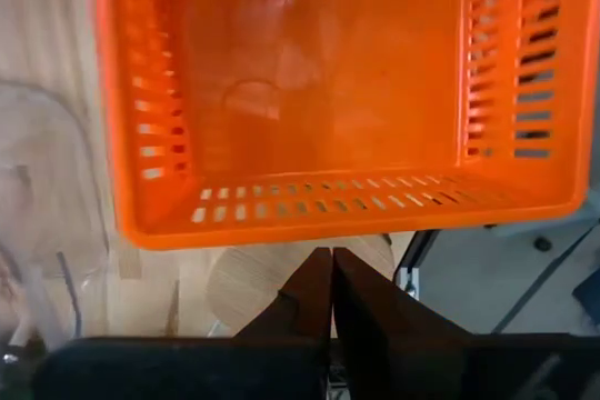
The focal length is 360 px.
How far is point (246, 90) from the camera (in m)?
0.200
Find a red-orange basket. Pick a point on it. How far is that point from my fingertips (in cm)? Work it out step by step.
Where the fingertips would meet: pixel (336, 265), depth ~ 11.0 cm
Red-orange basket: pixel (335, 111), depth ~ 21.0 cm
Forward = object depth - fingertip depth = 21.0 - 11.0 = 10.0 cm
Right of the fingertips ~ 0.8 cm
Down from the fingertips ~ -7.2 cm
Total distance = sqrt(forward**2 + right**2 + down**2) = sqrt(10.0**2 + 0.8**2 + (-7.2)**2) = 12.3 cm
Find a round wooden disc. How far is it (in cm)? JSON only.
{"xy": [269, 279], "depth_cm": 26.8}
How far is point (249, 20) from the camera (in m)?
0.185
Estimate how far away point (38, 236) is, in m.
0.248
